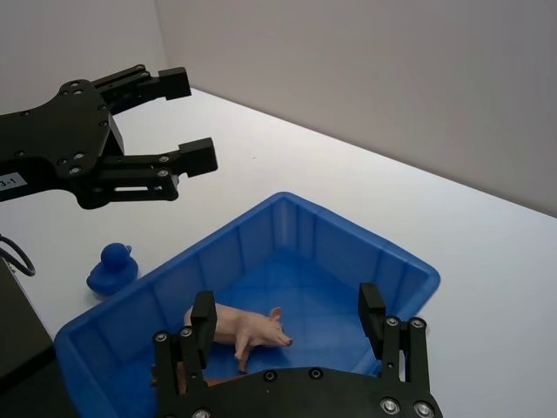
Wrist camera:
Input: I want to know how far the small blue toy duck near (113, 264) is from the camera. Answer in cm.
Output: approx. 33.7 centimeters
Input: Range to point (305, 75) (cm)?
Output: approx. 58.7 centimeters
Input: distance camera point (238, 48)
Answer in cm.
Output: approx. 66.1 centimeters
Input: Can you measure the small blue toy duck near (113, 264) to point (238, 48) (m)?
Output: approx. 0.496 meters
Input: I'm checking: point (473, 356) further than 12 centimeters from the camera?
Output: yes
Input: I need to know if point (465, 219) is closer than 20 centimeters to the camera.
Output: no
